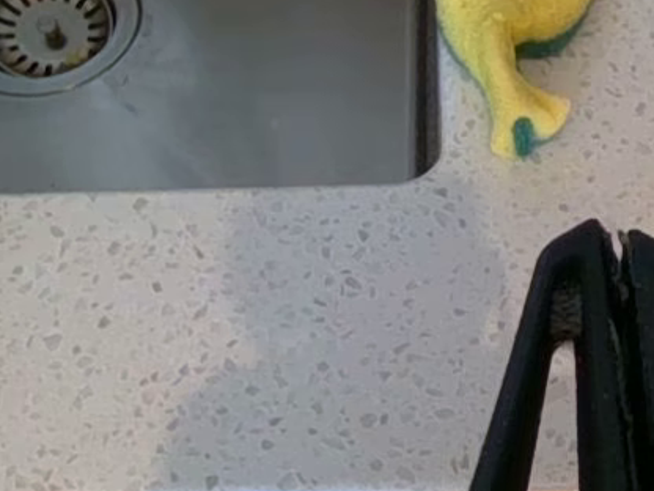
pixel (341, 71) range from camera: 63 centimetres
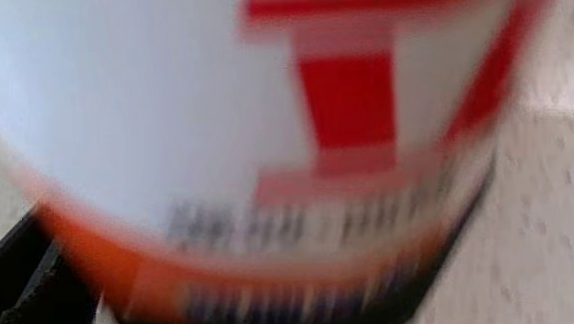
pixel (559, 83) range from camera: 24 centimetres
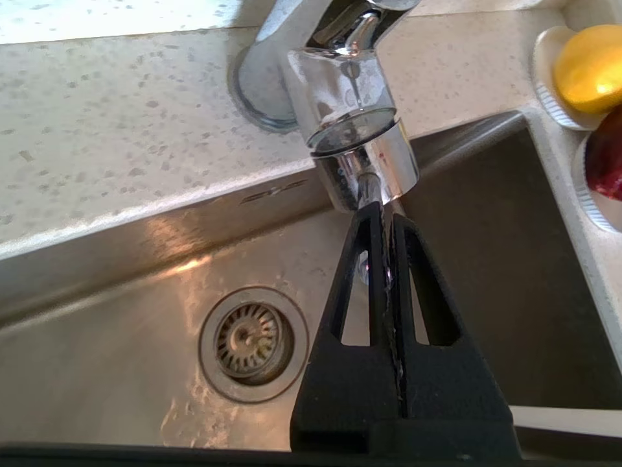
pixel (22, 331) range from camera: 36 centimetres
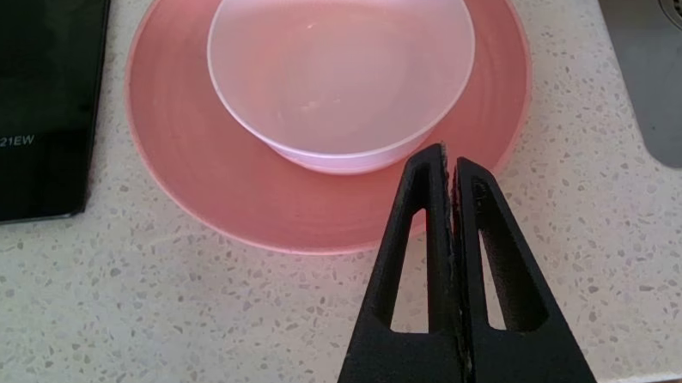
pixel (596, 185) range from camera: 27 centimetres
